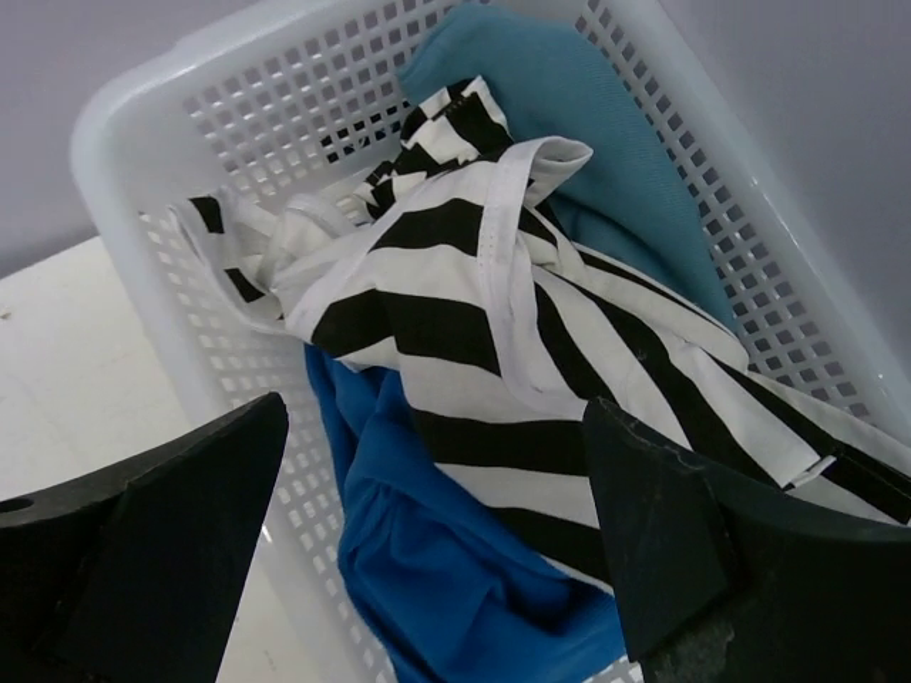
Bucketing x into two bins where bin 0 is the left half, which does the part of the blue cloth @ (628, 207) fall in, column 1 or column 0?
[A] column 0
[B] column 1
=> [B]
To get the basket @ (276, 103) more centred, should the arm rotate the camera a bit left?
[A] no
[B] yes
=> [B]
